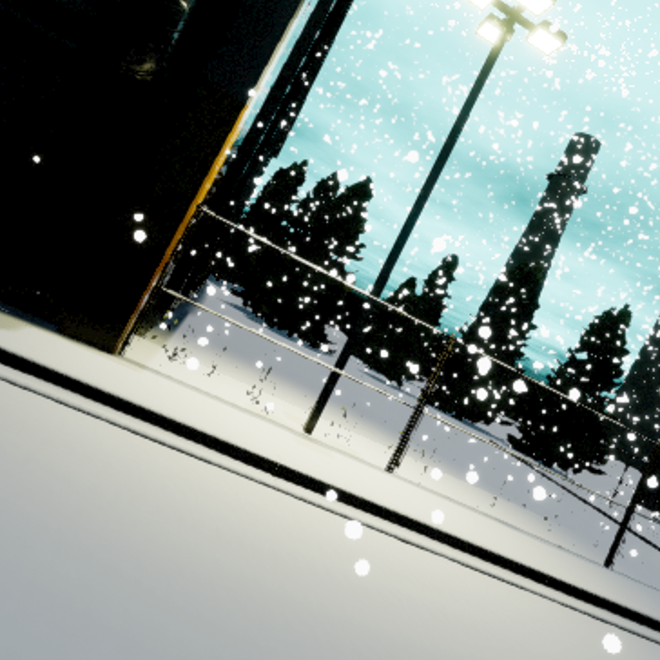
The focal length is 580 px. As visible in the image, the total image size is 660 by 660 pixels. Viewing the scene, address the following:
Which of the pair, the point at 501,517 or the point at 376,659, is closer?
the point at 376,659

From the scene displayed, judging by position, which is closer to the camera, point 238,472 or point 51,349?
point 238,472

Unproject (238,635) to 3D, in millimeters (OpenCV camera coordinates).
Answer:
(-653, 2278, 4660)

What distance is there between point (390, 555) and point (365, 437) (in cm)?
659

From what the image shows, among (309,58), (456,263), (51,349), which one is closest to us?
(51,349)

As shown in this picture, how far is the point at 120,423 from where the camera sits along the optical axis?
7921mm

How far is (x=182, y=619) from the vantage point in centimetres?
454

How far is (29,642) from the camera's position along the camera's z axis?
3.67 m

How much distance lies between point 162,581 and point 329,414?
38.4 ft

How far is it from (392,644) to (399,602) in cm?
103

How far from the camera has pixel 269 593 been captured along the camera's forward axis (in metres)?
5.46

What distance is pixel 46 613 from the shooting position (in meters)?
3.97

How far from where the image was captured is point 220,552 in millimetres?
5850

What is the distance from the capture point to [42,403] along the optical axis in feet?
24.7

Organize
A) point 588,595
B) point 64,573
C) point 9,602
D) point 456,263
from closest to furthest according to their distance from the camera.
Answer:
1. point 9,602
2. point 64,573
3. point 588,595
4. point 456,263

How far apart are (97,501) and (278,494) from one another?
9.88 ft

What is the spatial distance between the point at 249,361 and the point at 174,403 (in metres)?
10.1

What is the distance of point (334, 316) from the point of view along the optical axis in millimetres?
47518

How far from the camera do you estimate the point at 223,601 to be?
5.03 meters

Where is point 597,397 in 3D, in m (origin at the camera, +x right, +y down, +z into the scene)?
(19.26, 4.80, 40.24)

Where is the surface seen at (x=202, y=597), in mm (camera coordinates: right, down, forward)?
(-980, 2107, 4936)

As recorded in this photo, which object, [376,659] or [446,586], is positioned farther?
[446,586]

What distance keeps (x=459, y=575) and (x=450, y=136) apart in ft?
26.7
